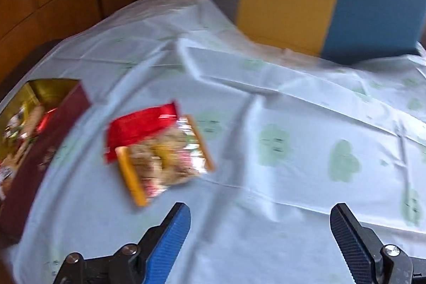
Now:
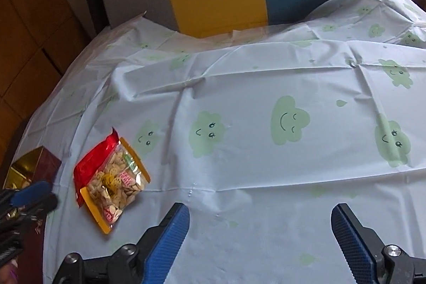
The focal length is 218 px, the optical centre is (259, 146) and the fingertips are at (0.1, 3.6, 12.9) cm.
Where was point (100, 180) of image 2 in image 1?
[149, 148]
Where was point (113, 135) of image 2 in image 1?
[171, 106]
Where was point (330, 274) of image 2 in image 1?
out of view
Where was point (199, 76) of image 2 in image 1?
[274, 89]
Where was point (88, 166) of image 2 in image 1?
[133, 126]
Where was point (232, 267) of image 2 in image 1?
[273, 273]
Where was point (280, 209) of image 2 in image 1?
[323, 233]
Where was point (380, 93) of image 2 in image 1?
[412, 165]
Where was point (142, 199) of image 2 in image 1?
[193, 184]
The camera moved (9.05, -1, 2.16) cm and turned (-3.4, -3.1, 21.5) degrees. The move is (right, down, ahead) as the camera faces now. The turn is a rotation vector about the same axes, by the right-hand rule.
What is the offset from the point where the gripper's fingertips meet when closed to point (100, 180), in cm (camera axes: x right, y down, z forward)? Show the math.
Match in image 1: (149, 148)
Lens distortion: too large to triangulate
Estimated depth ≈ 21.5 cm
Right of the camera ≈ -19.8 cm
Down from the camera ≈ 4.3 cm
Offset = (right, down, depth) - fingertips = (-19.8, 4.3, 21.5) - (0.1, 3.6, 12.9) = (-19.9, 0.7, 8.6) cm
Would the fingertips close on that exact spot? no
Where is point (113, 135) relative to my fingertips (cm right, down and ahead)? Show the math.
Match in image 1: (171, 106)
Lens distortion: too large to triangulate
Estimated depth ≈ 26.2 cm
Right of the camera ≈ -21.1 cm
Down from the camera ≈ -1.6 cm
Offset = (right, down, depth) - fingertips = (-21.1, -1.6, 26.2) - (0.1, 3.6, 12.9) = (-21.2, -5.2, 13.3) cm
Would the fingertips close on that exact spot? no
